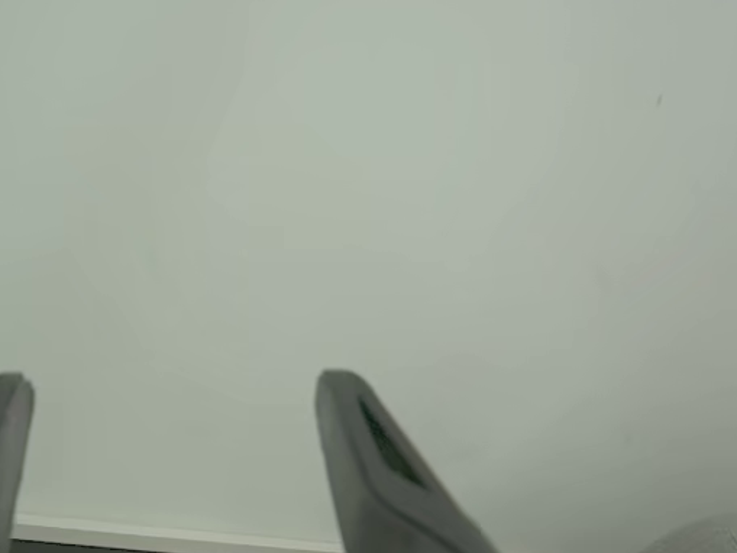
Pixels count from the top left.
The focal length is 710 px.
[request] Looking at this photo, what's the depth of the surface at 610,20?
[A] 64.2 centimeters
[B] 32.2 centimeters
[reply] [A]
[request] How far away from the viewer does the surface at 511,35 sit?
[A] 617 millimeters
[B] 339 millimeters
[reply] [A]
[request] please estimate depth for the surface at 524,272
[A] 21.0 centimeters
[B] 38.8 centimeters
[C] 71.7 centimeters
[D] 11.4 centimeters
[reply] [C]
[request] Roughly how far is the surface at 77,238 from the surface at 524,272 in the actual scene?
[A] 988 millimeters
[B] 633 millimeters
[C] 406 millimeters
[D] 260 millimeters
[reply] [C]
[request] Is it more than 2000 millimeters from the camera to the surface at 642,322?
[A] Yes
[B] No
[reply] [B]
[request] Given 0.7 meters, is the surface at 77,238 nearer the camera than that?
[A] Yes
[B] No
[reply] [A]
